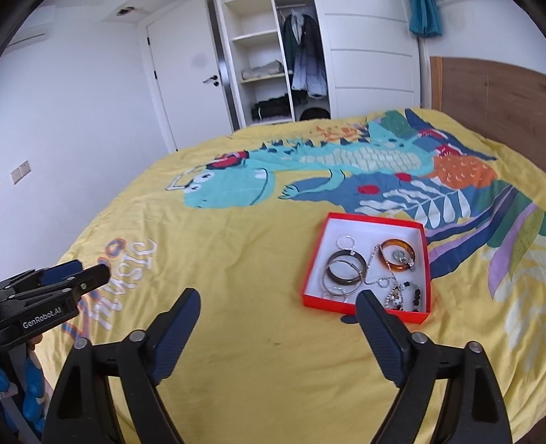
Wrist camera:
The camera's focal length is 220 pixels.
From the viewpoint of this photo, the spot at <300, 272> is 391 millimeters away.
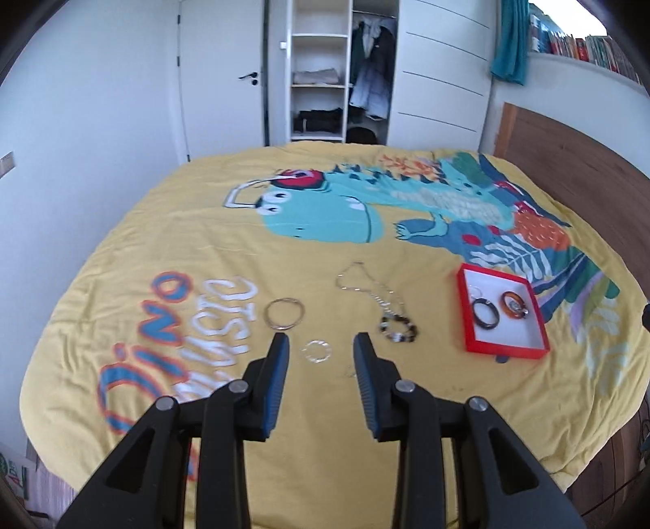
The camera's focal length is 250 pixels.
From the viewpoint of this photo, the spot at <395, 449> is 267 millimeters away.
